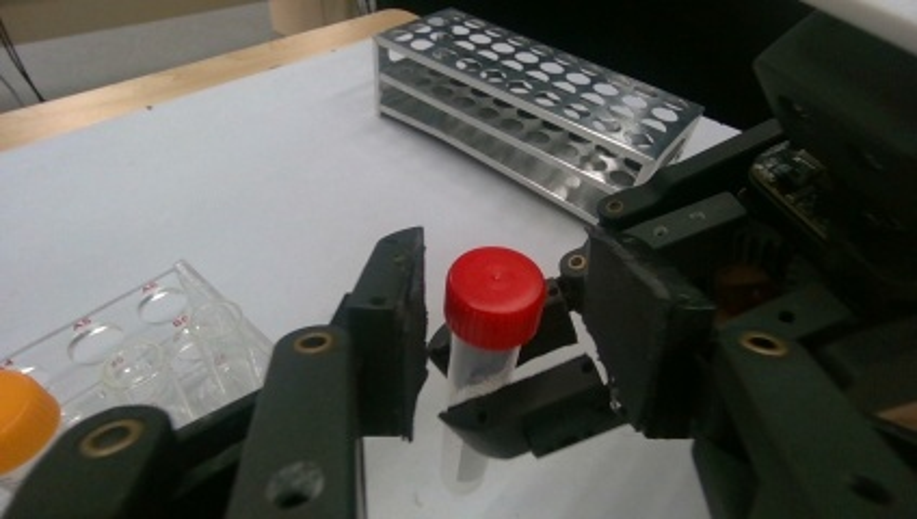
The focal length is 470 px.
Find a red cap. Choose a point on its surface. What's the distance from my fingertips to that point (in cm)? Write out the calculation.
Where the fingertips would meet: at (500, 268), depth ≈ 11.2 cm
Red cap: at (494, 282), depth ≈ 10.2 cm
Ahead = object depth − fingertip depth = 10.2 − 11.2 = -1.0 cm
Right of the fingertips ≈ -0.2 cm
Down from the fingertips ≈ 0.3 cm
Distance = √(ahead² + right² + down²) = √((-1.0)² + (-0.2)² + 0.3²) = 1.1 cm
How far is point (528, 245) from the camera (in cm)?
32.8
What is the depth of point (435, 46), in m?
0.375
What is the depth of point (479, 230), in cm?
33.5
